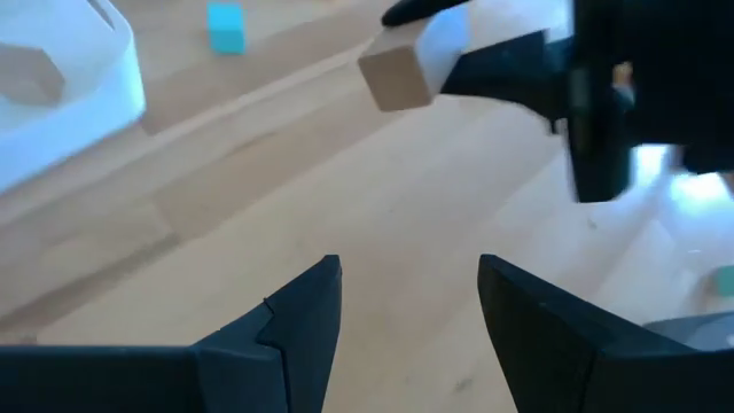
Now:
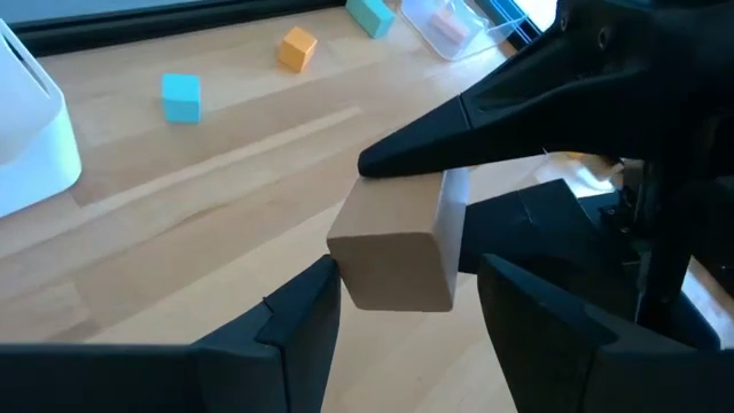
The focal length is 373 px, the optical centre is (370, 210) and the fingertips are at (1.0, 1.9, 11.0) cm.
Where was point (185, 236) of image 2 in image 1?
[246, 160]
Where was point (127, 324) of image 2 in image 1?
[208, 236]
